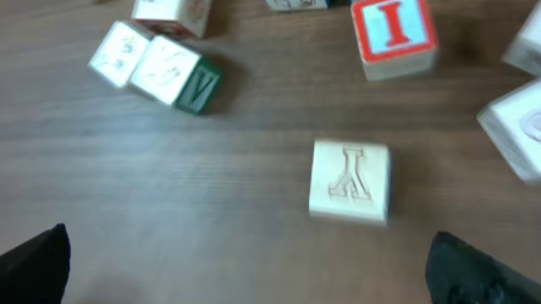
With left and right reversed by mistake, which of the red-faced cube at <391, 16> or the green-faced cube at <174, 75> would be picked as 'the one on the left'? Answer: The red-faced cube.
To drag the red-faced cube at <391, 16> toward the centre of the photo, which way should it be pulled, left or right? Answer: Left.
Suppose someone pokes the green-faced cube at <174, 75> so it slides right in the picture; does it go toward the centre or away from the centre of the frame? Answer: Toward the centre.
